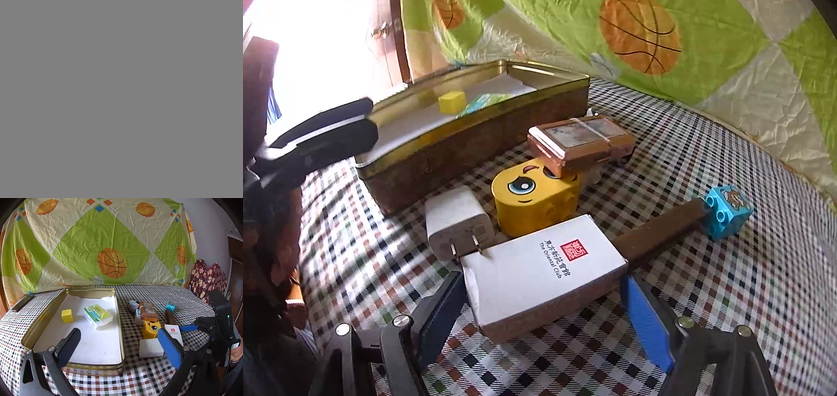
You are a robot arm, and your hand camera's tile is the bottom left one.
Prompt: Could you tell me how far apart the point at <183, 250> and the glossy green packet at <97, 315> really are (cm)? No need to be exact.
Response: Just about 75 cm.

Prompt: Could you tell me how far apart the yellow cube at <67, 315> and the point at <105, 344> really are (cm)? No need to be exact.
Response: Just about 12 cm.

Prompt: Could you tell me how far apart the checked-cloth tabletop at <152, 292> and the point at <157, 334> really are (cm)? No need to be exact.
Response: Just about 40 cm.

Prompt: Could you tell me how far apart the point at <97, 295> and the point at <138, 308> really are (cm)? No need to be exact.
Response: Just about 17 cm.

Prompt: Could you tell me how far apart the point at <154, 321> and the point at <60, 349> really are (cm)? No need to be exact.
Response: Just about 20 cm.

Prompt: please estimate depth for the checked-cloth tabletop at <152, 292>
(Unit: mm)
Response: Looks like 474 mm.

